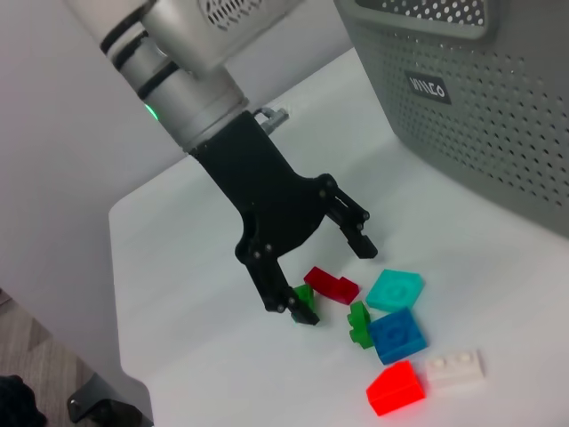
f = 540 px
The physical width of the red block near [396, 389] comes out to 3.2 cm.
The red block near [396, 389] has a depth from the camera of 32.5 cm.
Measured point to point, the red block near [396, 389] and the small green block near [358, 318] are 6.8 cm apart.
